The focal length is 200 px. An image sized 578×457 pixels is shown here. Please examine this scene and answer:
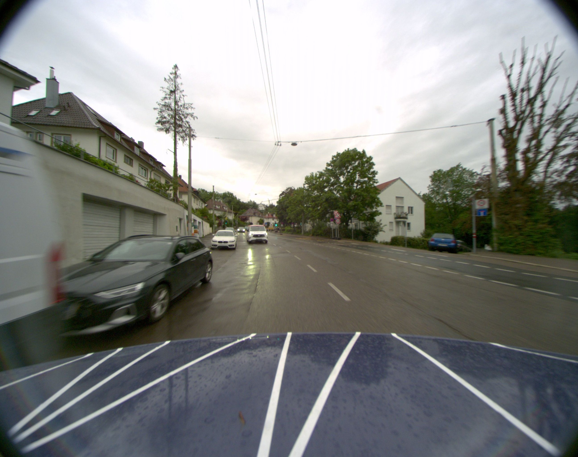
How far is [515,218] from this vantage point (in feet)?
39.1

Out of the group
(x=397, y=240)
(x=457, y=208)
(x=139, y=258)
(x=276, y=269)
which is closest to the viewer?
(x=139, y=258)

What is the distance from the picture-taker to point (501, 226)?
1299cm

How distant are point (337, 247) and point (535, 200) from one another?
11718mm

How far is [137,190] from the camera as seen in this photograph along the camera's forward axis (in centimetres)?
1022

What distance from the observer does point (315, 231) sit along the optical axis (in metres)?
35.8

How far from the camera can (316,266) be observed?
902cm

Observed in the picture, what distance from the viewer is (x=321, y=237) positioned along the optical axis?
30263mm

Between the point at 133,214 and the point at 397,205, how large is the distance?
1347 inches

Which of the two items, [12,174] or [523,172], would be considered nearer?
[12,174]

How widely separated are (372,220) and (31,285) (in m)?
29.1

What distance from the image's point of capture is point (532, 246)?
11229 millimetres

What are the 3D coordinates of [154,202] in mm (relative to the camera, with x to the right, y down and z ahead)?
(-8013, -1649, 12026)

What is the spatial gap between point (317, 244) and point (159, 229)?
1301 centimetres

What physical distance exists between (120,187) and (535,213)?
72.6 feet

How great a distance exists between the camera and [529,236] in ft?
36.8

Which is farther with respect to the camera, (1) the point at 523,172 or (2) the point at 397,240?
(2) the point at 397,240

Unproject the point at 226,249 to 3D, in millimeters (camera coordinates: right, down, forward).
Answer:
(-4572, 1299, 14466)

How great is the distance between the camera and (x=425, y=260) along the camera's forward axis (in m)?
10.3

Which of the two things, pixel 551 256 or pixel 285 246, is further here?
pixel 285 246

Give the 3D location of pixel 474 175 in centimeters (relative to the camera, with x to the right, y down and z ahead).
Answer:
(3252, -974, 3576)

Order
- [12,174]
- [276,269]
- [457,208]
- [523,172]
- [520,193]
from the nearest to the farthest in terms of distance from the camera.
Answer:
[12,174], [276,269], [520,193], [523,172], [457,208]

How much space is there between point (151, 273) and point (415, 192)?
1534 inches
